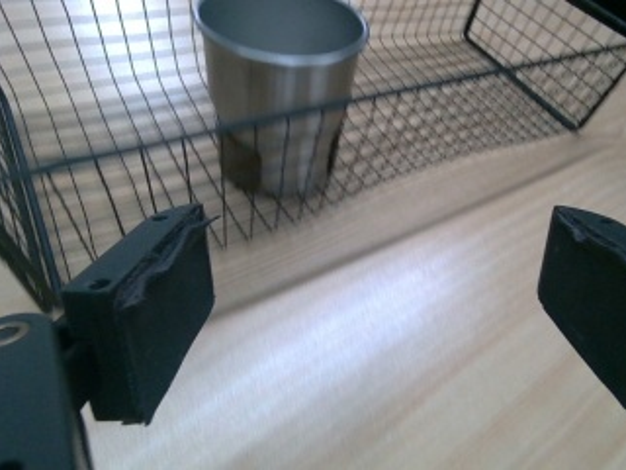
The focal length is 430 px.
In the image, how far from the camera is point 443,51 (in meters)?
0.365

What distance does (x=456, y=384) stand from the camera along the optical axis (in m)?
0.187

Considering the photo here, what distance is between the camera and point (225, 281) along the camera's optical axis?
207 mm

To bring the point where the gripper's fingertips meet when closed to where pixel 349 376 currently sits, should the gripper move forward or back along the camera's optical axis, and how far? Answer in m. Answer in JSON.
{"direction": "forward", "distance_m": 0.078}

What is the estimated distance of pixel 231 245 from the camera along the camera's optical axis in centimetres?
22.0

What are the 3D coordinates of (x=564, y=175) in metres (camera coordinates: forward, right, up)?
(0.286, 0.178, 0.042)

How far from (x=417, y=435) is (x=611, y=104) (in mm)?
349

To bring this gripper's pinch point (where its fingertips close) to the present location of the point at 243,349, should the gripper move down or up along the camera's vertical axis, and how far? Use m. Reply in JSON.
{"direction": "down", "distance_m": 0.054}

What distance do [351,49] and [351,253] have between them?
99mm

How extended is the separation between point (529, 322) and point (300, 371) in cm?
12.0

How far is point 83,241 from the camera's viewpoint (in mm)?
193

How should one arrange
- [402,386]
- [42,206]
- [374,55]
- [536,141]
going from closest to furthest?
[402,386]
[42,206]
[536,141]
[374,55]

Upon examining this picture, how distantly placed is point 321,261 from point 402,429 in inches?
3.45

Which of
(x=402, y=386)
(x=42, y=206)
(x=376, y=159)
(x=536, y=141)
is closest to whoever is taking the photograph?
(x=402, y=386)

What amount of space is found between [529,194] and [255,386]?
0.209m

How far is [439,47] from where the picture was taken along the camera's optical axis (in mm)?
369

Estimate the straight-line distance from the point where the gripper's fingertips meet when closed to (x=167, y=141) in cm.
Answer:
7.4

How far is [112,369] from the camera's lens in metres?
0.072

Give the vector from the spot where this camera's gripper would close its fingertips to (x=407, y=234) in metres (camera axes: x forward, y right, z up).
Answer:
(0.129, 0.039, -0.004)

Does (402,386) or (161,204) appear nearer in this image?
(402,386)

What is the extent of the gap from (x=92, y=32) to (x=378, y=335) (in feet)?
0.973

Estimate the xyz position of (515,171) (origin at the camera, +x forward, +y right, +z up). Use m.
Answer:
(0.282, 0.140, 0.044)

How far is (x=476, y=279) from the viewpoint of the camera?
0.730 feet

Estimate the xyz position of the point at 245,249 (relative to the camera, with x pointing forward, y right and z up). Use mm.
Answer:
(219, -34, -7)

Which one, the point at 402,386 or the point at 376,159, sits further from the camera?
the point at 376,159

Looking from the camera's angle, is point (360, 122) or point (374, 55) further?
point (374, 55)

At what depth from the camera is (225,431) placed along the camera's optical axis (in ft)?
0.550
